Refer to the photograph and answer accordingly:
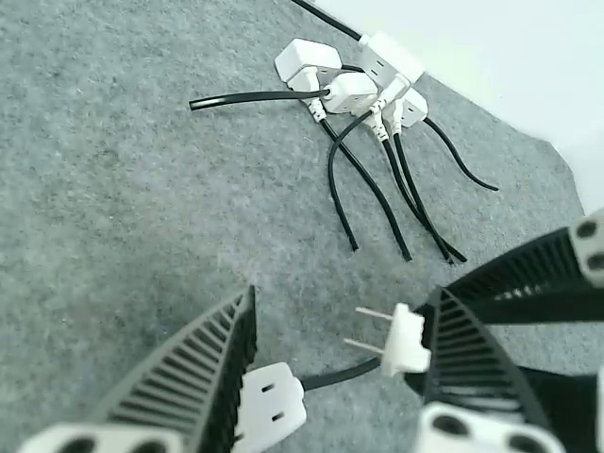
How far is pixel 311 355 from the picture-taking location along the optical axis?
0.744 ft

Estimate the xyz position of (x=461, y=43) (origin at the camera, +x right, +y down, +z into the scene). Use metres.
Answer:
(0.194, -0.220, 0.511)

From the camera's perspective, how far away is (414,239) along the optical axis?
34.2 centimetres

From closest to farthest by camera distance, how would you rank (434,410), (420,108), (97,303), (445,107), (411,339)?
1. (434,410)
2. (411,339)
3. (97,303)
4. (420,108)
5. (445,107)

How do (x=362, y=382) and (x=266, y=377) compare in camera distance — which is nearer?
(x=266, y=377)

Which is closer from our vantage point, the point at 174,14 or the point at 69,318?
the point at 69,318

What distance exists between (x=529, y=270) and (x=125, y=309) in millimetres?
155

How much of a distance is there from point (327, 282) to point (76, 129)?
158 millimetres

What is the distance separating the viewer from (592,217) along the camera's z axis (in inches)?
4.74

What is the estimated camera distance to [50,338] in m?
0.16

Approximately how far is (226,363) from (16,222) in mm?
130

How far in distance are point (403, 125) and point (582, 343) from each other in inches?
11.25

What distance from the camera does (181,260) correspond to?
207 millimetres

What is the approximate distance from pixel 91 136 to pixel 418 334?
17.8cm

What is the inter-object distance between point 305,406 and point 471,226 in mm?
273

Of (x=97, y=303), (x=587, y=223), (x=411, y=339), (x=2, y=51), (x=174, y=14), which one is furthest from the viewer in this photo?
(x=174, y=14)

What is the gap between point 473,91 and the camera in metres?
0.58

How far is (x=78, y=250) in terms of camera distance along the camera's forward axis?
0.18 m

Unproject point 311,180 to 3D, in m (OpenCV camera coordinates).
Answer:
(0.008, -0.033, 0.298)

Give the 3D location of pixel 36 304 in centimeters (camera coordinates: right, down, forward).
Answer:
(-10.1, 2.9, 16.2)

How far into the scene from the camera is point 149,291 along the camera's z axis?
0.19 metres

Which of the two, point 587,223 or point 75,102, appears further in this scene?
point 75,102

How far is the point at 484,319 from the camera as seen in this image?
0.15m
